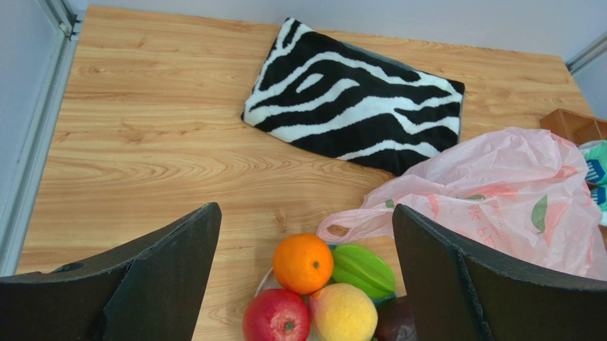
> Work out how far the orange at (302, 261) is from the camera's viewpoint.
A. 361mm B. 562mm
A.
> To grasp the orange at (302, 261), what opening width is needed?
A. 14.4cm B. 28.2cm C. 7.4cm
C.
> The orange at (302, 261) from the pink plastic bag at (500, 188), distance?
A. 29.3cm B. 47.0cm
A.
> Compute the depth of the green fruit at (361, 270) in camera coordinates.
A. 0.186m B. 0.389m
B.
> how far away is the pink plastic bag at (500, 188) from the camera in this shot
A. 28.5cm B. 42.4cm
B.
